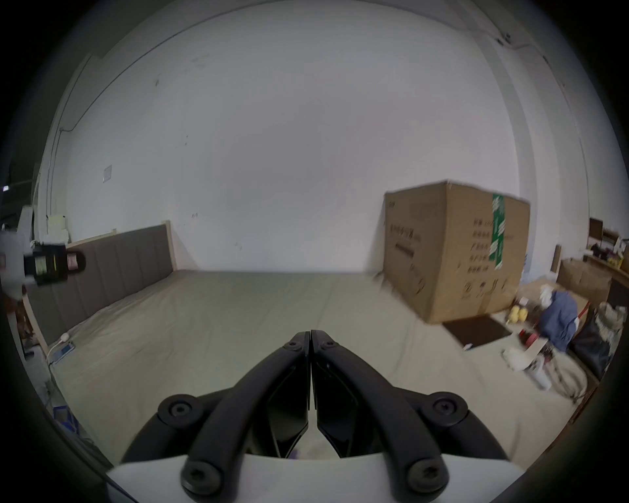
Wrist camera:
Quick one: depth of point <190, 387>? 303 mm
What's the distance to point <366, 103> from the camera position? 898 mm
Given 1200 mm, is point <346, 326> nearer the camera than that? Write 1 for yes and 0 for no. 1
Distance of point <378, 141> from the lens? 959 mm
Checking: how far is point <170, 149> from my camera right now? 994 mm
